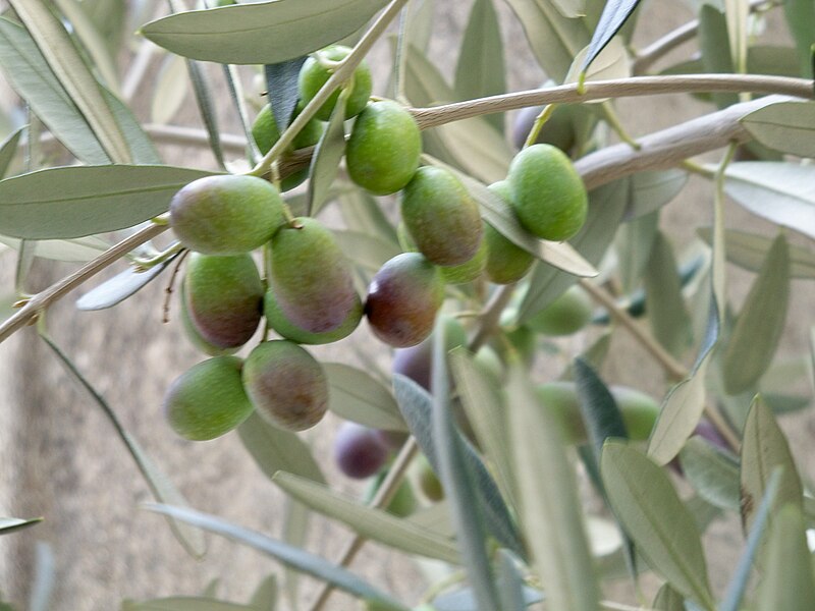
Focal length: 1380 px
1. The olive cluster at <321, 263> or the narrow green leaf at <140, 459>: which one's larger? Reply in plain English.
Larger one: the olive cluster.
2. How long would the ripening olive at <226, 214> be if I held it up to a ruler? Reply in plain English.
2cm end to end.
